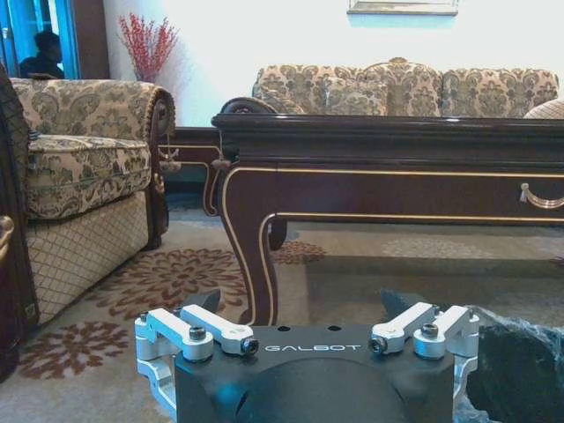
table leg pixel = column 260, row 256
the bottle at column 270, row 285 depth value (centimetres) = not in view
point column 262, row 175 camera depth (centimetres) = 71
point column 441, row 60 distance from lens (centimetres) = 257
